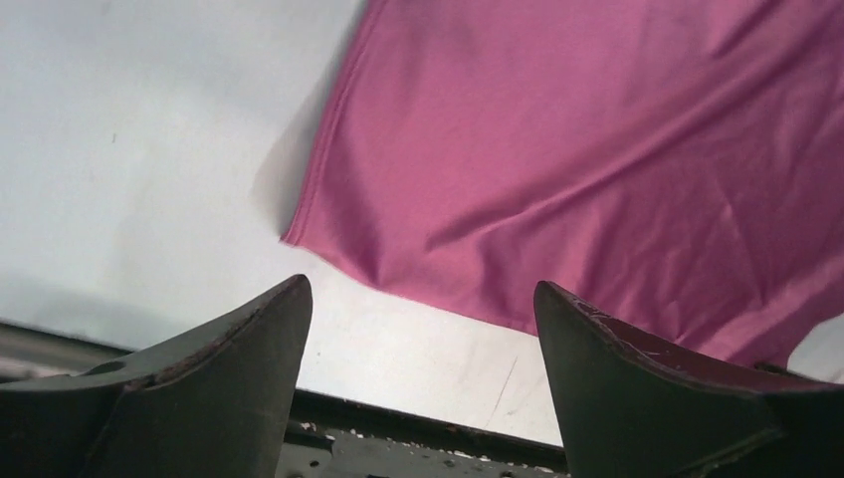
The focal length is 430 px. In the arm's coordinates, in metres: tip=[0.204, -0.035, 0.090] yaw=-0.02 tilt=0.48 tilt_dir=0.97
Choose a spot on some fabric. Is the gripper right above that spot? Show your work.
Fabric: pixel (587, 144)
Where the gripper would land: (377, 204)
Error right in the picture ~ 0.120 m
Error up in the picture ~ 0.021 m
Picture right, in the arm's axes = (cos(yaw), sin(yaw)) = (cos(-0.02), sin(-0.02)) = (1.000, -0.020)
Picture up, in the arm's axes = (-sin(yaw), cos(yaw)) = (0.020, 1.000)
Move = error right * picture right + error up * picture up = 0.120 * (1.000, -0.020) + 0.021 * (0.020, 1.000) = (0.120, 0.019) m
Target = tip + move = (0.204, -0.035) + (0.120, 0.019) = (0.324, -0.016) m
Distance to move = sqrt(0.120**2 + 0.019**2) = 0.121 m
Lined up (within 0.02 m)? 0.121 >= 0.02, so no
